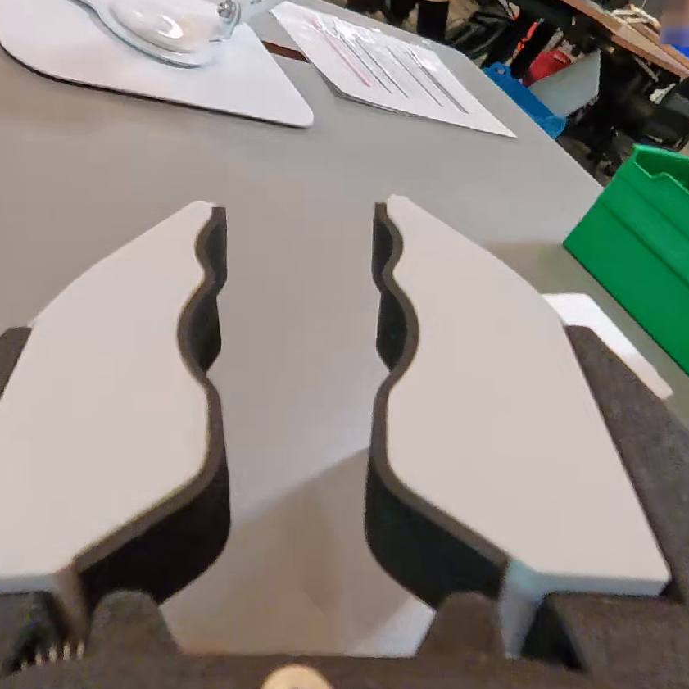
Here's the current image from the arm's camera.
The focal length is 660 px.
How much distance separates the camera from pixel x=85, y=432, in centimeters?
approx. 7.8 centimeters
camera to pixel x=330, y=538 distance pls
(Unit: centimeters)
approx. 25.2 centimeters
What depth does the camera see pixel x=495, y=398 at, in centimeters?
approx. 8.4 centimeters
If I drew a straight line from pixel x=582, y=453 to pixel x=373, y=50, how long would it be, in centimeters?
approx. 69.9 centimeters
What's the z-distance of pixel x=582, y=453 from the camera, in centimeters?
approx. 7.9 centimeters
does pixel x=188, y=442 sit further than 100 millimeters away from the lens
no
